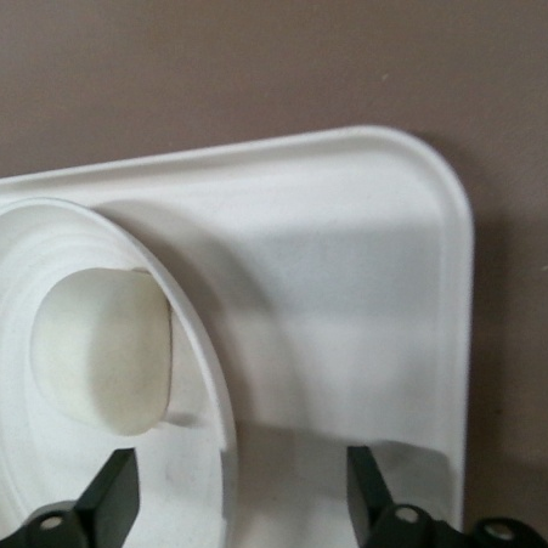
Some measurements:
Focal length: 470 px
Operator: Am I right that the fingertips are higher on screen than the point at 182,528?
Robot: yes
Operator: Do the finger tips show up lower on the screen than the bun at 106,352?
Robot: yes
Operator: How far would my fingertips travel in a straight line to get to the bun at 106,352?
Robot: ~2.4 in
